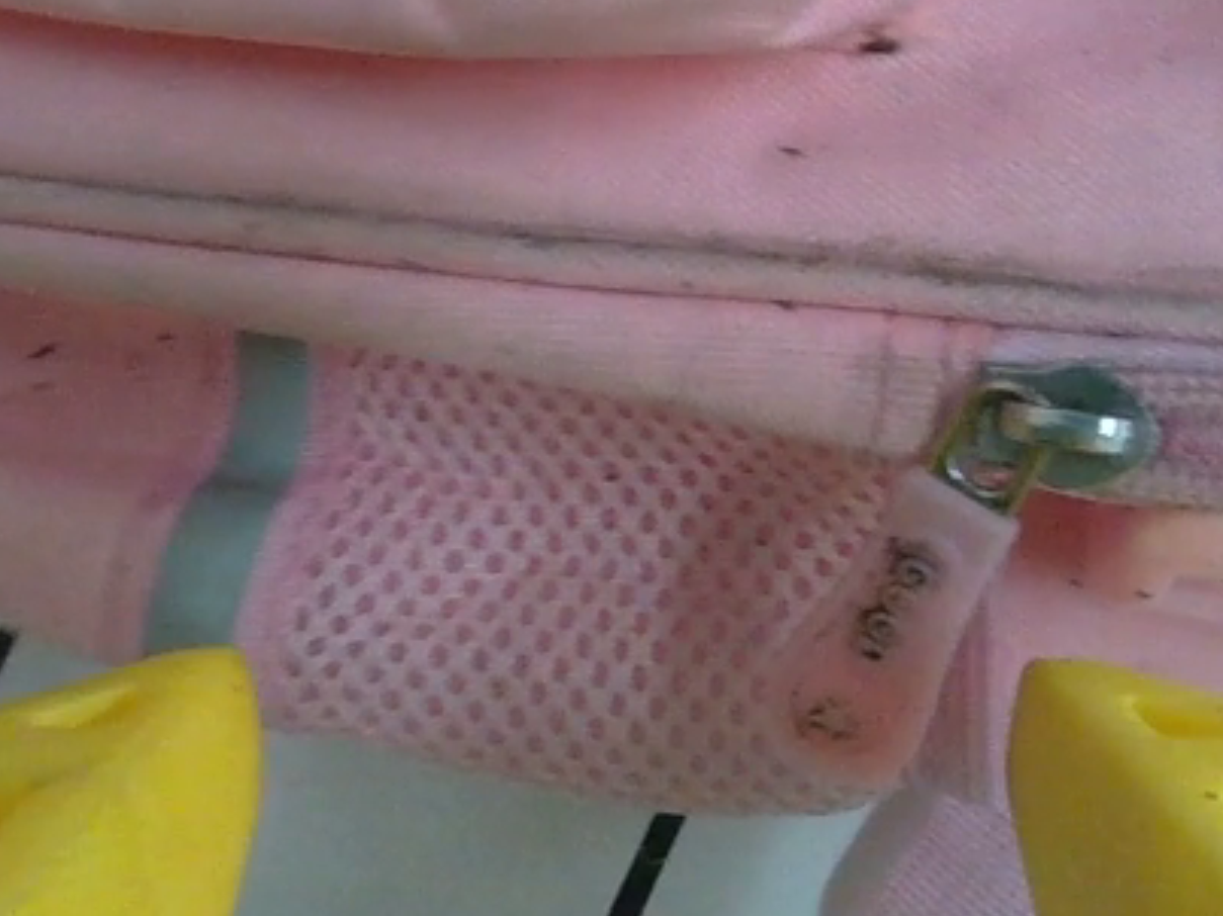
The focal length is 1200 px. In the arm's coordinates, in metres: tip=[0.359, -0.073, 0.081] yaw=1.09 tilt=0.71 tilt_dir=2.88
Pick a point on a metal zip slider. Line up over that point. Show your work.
Metal zip slider: at (1063, 429)
Where the gripper would land: (671, 696)
Offset right in the picture ≈ 0.035 m
Offset up in the picture ≈ 0.023 m
Picture right, in the arm's axes = (cos(yaw), sin(yaw)) = (cos(1.09), sin(1.09)) = (0.462, 0.887)
Picture up, in the arm's axes = (-sin(yaw), cos(yaw)) = (-0.887, 0.462)
Move = offset right × picture right + offset up × picture up = 0.035 × (0.462, 0.887) + 0.023 × (-0.887, 0.462) = (-0.004, 0.042) m
Target = tip + move = (0.359, -0.073) + (-0.004, 0.042) = (0.355, -0.031) m
Length of the move = √((-0.004)² + 0.042²) = 0.042 m
Already lined up (within 0.02 m)? 0.042 ≥ 0.02, so no
